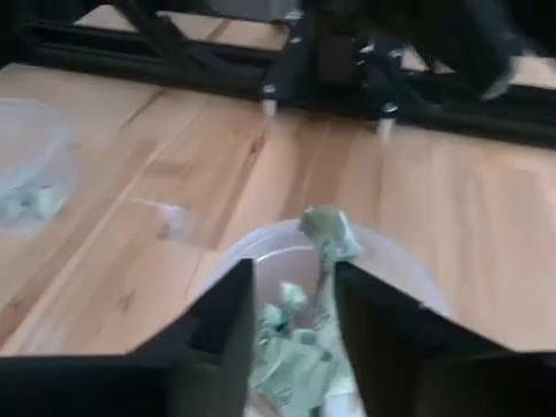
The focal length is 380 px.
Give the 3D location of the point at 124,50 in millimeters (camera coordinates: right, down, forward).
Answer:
(-163, -168, 393)

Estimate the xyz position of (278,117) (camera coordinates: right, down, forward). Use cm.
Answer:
(0.0, -8.2, 33.9)

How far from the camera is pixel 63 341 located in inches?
7.62

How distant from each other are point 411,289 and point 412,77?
21.6cm

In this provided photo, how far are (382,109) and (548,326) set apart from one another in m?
0.19

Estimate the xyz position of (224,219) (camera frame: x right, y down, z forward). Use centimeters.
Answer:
(-3.7, 0.7, 25.6)

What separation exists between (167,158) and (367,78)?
18.3 centimetres

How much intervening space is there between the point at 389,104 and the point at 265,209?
0.479 ft

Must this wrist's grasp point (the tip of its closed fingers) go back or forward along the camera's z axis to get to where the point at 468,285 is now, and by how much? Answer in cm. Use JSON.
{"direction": "forward", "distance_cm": 11.4}

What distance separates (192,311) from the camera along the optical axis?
7.2cm

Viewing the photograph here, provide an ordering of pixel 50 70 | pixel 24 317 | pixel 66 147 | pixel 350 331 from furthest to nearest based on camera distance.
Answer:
pixel 50 70, pixel 66 147, pixel 24 317, pixel 350 331

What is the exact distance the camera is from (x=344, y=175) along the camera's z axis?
11.38 inches

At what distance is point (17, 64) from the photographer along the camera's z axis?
39.7 centimetres

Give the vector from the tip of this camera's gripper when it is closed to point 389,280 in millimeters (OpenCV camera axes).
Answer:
(59, 23, 112)

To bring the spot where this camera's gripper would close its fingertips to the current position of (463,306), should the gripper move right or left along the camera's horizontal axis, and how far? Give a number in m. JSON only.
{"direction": "right", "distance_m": 0.098}

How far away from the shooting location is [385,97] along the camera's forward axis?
1.060ft

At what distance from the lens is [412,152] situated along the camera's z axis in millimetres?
310

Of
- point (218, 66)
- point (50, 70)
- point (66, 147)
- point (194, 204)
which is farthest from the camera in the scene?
point (50, 70)

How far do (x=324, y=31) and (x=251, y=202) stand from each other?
15.8cm

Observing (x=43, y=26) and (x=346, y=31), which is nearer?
(x=346, y=31)

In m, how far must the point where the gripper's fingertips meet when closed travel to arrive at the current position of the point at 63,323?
0.16

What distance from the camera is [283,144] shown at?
0.31 m

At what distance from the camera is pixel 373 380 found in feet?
0.25

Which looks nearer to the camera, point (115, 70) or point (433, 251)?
point (433, 251)

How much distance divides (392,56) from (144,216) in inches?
9.83

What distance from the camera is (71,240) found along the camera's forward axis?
0.24 meters

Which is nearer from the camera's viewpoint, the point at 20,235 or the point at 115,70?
the point at 20,235
